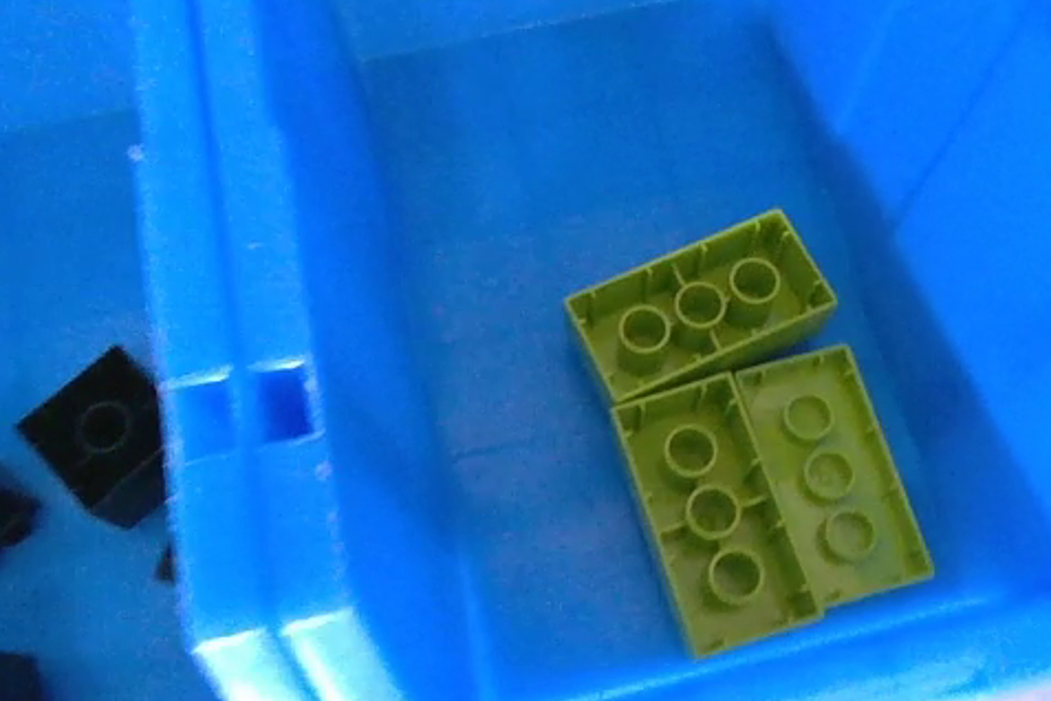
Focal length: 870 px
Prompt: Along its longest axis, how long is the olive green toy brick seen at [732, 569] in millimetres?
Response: 64

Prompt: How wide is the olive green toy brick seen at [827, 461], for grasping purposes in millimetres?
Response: 31

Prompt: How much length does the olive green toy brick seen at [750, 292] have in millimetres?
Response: 64

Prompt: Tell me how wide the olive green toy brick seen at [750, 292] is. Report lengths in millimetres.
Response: 35

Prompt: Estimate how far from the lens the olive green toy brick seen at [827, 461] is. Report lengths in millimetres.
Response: 222

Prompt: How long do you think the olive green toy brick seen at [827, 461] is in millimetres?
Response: 63

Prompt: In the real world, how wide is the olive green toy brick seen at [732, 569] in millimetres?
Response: 32

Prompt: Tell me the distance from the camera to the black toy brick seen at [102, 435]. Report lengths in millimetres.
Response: 215

